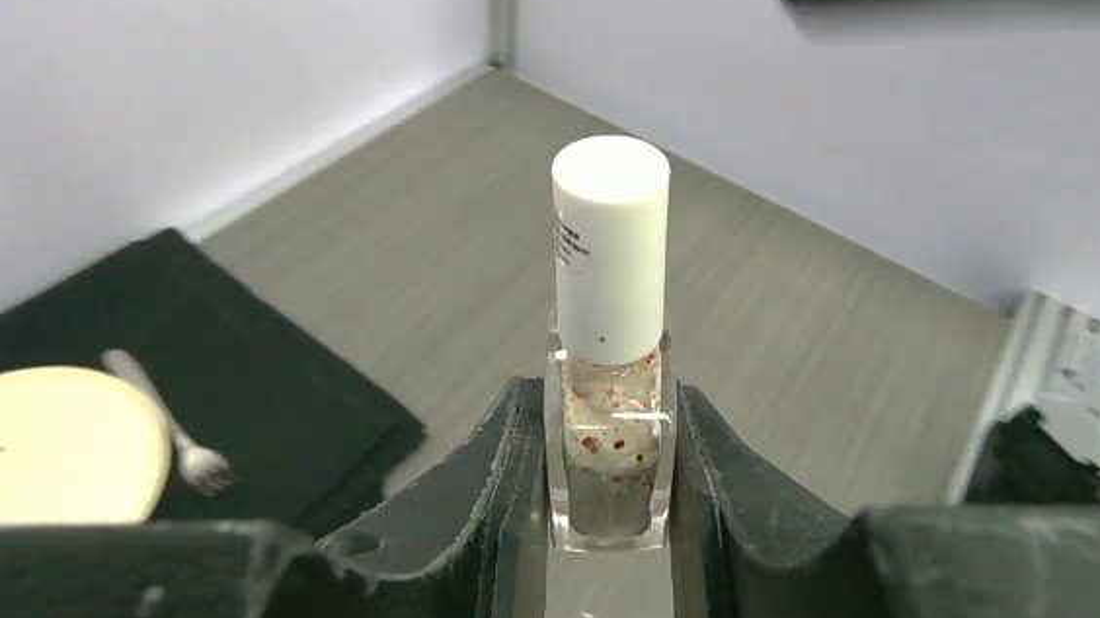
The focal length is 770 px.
How long is it, the white cap?
I make the white cap about 3 centimetres.
Let me know the depth of the polish bottle.
Approximately 11 centimetres.
